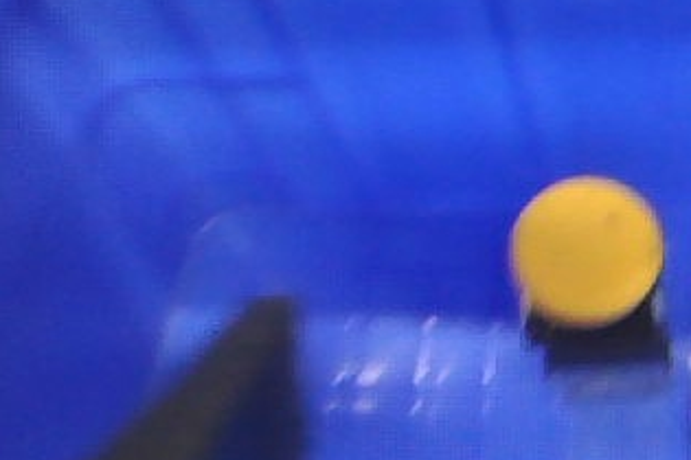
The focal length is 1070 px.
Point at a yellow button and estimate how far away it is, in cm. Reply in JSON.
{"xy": [584, 246], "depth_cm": 26.2}
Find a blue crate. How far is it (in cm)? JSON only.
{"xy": [121, 93], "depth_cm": 31.7}
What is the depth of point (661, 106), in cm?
29.6
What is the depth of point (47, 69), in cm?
29.5
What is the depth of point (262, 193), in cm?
36.0
